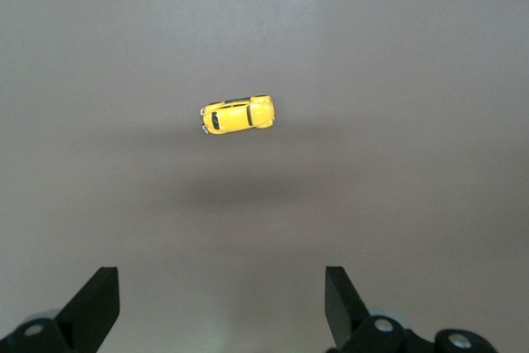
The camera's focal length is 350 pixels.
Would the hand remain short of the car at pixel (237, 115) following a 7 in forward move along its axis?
Yes.
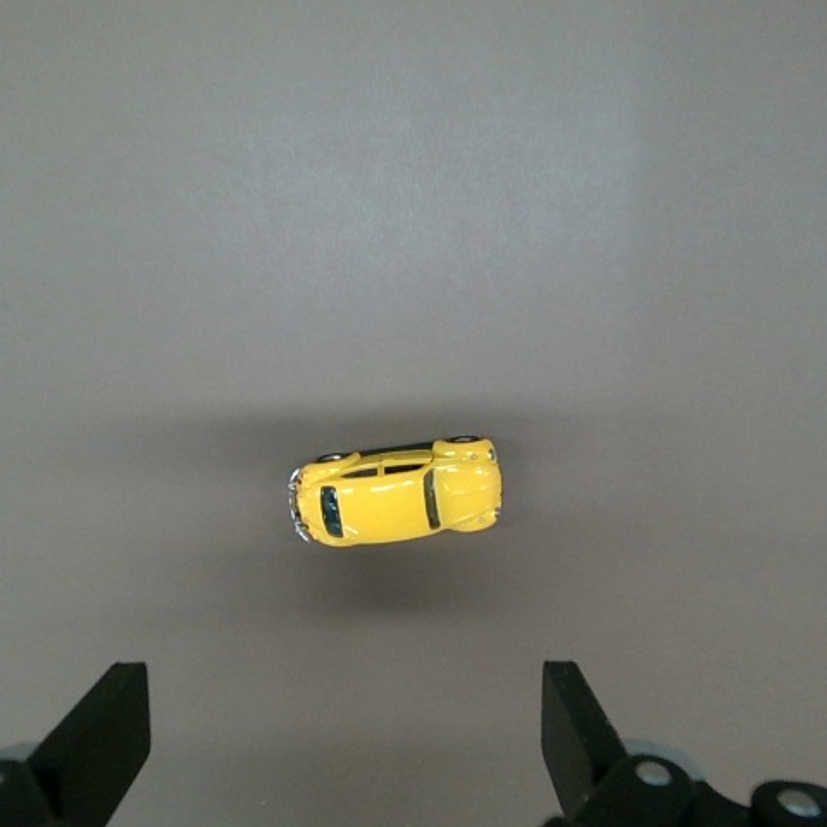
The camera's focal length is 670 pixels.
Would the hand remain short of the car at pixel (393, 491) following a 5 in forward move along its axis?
Yes.
